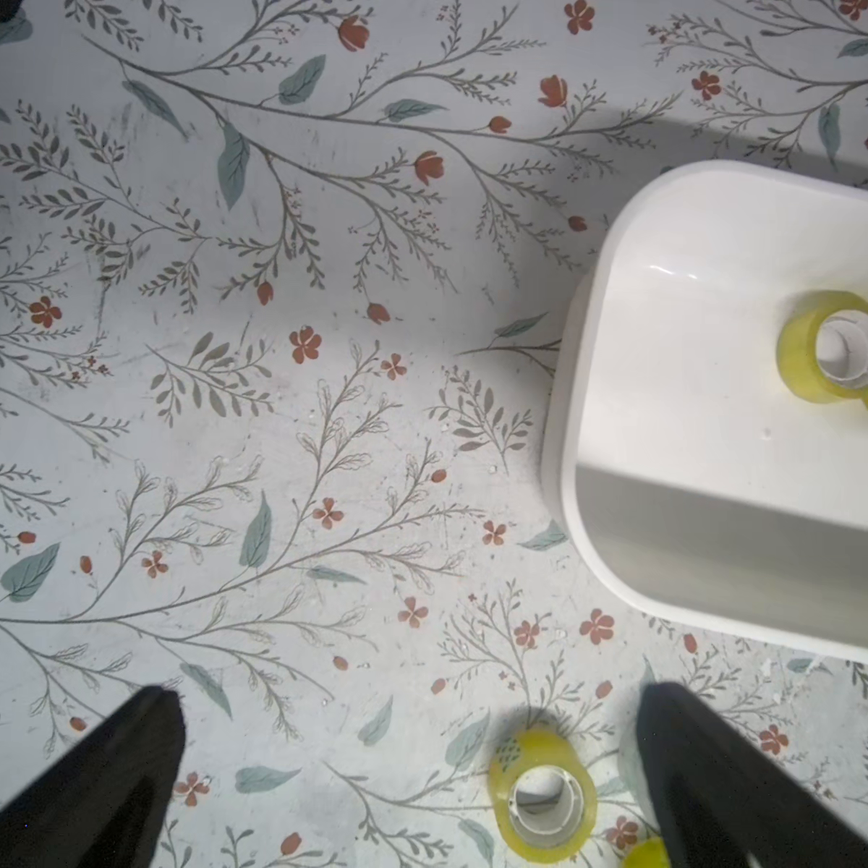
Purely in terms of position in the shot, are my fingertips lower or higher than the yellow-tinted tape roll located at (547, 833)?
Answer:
higher
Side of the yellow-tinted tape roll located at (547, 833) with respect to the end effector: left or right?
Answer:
right
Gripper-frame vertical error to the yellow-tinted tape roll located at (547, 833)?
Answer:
down 17.7 cm
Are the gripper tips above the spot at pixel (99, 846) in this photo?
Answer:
yes
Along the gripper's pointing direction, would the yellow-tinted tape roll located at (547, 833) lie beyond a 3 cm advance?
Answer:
yes
